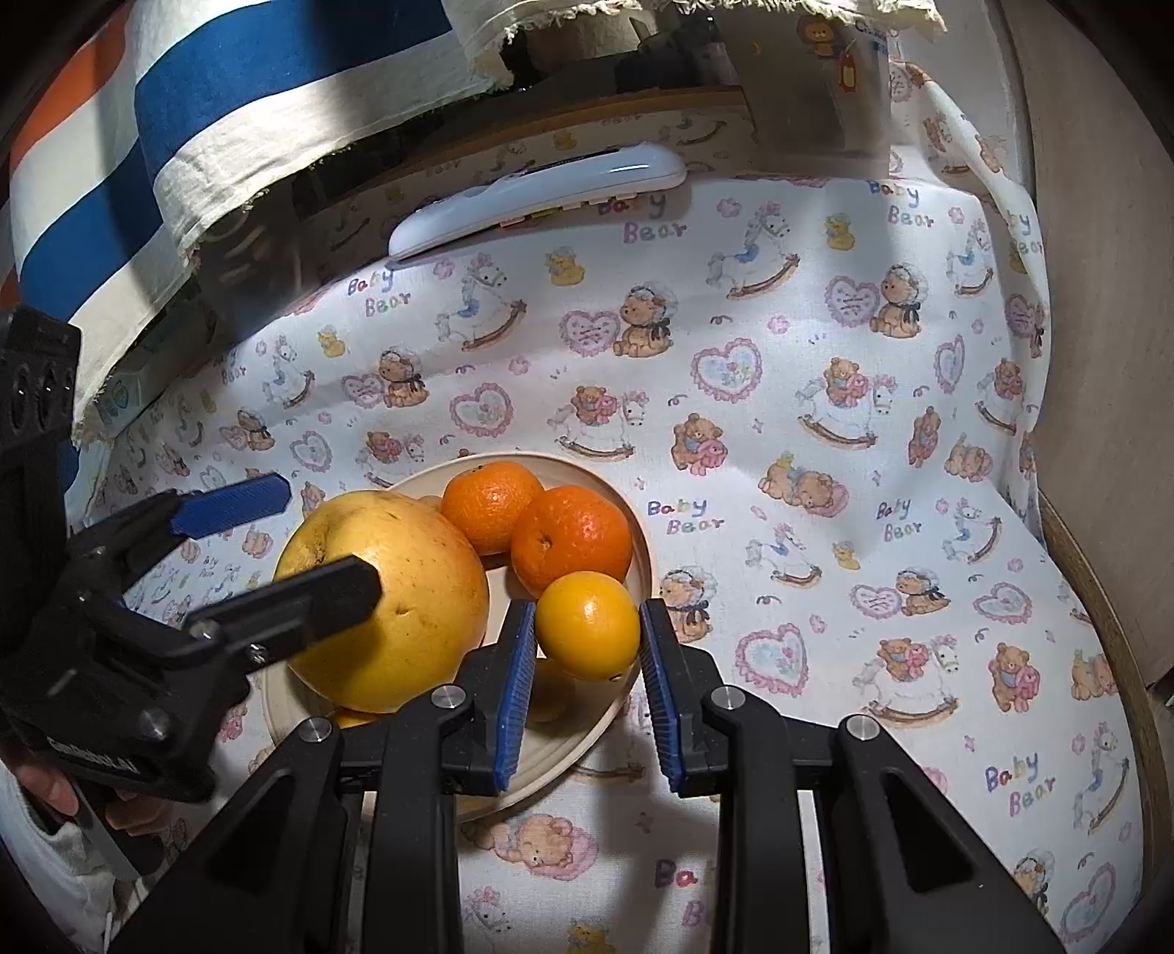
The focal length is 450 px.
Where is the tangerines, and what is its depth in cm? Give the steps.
Location: (569, 535)
Endpoints: (509, 549), (629, 526)
Span in pixels = sqrt((629 - 509)^2 + (549 - 526)^2) = 122 px
Physical span: about 4.9 cm
Depth = focal length * physical span / span in pixels = 450 * 4.9 / 122 = 18.1 cm
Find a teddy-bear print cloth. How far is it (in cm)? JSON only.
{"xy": [844, 441], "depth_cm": 19.8}
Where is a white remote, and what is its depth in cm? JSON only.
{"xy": [538, 194], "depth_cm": 15.3}
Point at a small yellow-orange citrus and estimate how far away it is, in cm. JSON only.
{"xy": [588, 624], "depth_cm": 10.5}
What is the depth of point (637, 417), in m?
0.234
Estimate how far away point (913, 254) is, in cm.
15.2
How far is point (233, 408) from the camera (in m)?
0.232
